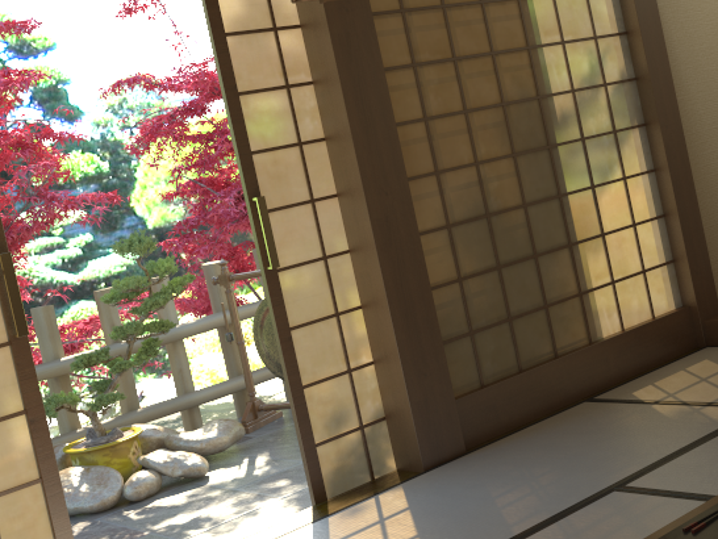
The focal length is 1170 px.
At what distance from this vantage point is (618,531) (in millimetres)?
3782

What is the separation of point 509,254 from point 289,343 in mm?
1261

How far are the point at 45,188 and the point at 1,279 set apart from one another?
3264 mm

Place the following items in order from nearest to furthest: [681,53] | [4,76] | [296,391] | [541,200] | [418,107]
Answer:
[296,391], [418,107], [541,200], [681,53], [4,76]

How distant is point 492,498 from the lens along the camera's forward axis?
441cm

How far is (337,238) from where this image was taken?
16.6ft

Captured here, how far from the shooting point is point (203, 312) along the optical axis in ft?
29.9

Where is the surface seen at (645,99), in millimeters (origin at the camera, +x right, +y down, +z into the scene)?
(1527, -909, 6167)

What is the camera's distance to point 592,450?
4.76 meters

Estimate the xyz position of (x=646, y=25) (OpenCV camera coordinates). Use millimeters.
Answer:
(1528, -1296, 6121)

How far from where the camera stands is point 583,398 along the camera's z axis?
224 inches

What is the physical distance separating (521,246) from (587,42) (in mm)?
1199

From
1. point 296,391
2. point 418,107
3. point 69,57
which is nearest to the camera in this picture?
point 296,391

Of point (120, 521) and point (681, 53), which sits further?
point (681, 53)

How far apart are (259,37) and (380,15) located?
60cm

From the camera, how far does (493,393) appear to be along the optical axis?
5.35m

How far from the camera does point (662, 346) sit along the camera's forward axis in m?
6.09

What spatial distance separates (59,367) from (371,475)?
255 centimetres

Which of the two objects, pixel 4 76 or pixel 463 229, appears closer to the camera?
pixel 463 229

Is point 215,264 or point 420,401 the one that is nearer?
point 420,401

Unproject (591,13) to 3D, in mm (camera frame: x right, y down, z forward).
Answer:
(1208, -1330, 5990)

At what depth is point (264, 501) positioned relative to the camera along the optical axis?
18.1ft

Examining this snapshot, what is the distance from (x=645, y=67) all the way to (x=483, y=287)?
1648 mm
